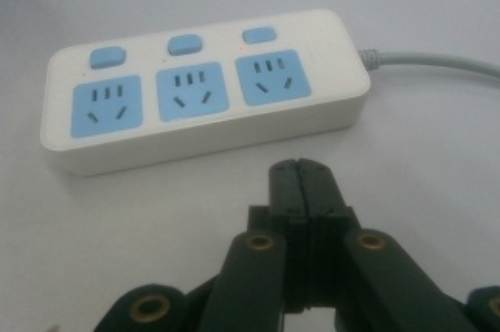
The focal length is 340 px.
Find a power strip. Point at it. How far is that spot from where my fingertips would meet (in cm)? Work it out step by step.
Where the fingertips would meet: at (293, 183), depth ≈ 11.2 cm
Power strip: at (202, 87), depth ≈ 17.2 cm
Ahead = object depth - fingertip depth = 17.2 - 11.2 = 6.0 cm
Right of the fingertips ≈ -4.1 cm
Down from the fingertips ≈ -4.6 cm
Distance = √(ahead² + right² + down²) = √(6.0² + (-4.1)² + (-4.6)²) = 8.6 cm
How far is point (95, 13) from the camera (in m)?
0.243
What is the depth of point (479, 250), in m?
0.163
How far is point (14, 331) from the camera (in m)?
0.145
